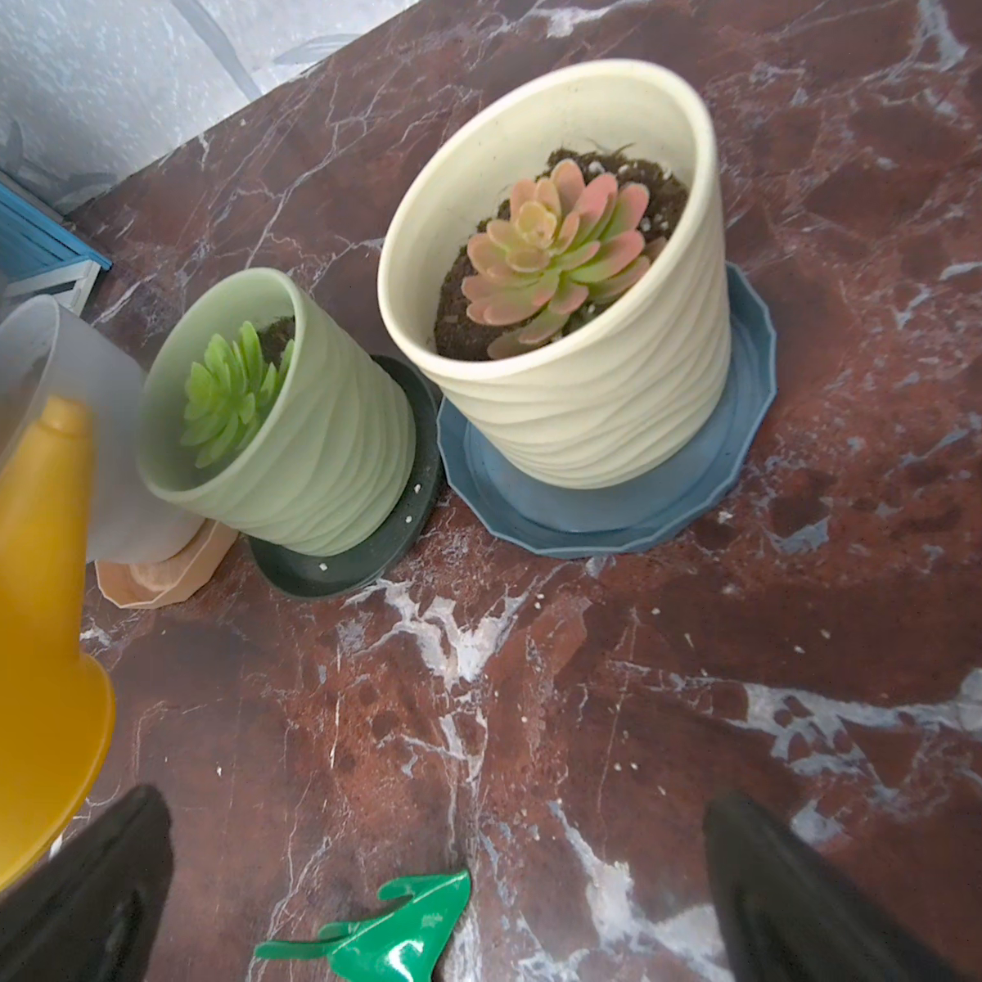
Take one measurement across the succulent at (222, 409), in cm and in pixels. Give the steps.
Actual size ≈ 6.1 cm
Edge pixels: (197, 466), (257, 332)
Size in pixels = √((257 − 197)² + (466 − 332)²) = 147 px
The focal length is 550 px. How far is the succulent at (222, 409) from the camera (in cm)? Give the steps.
Depth = focal length × actual size ÷ size in pixels = 550 × 6.1 ÷ 147 = 22.8 cm
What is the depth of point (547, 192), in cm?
17.0
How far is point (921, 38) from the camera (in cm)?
22.1
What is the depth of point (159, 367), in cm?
26.1
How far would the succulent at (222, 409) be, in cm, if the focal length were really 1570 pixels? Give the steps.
Depth = focal length × actual size ÷ size in pixels = 1570 × 6.1 ÷ 147 = 65.1 cm
